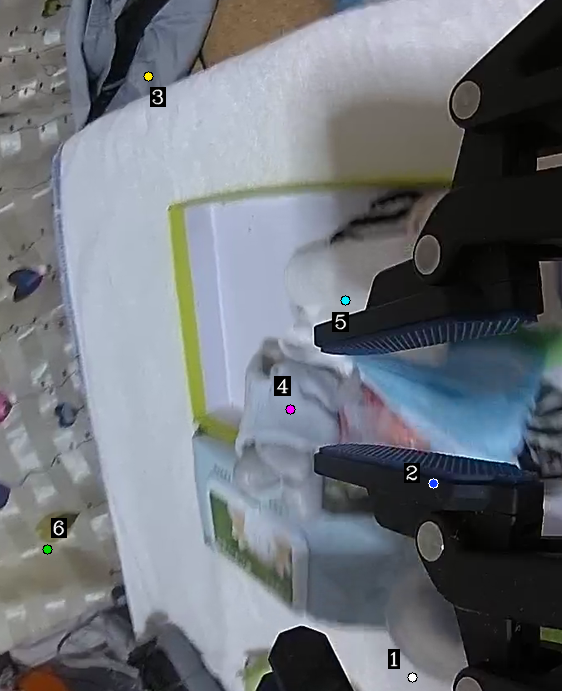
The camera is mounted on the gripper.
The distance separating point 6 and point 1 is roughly 575 mm.
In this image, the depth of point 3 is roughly 546 mm.
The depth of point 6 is 661 mm.
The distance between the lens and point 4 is 253 mm.
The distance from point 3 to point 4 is 489 mm.
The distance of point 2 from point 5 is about 145 mm.
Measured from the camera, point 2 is 82 mm away.
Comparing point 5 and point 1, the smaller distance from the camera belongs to point 5.
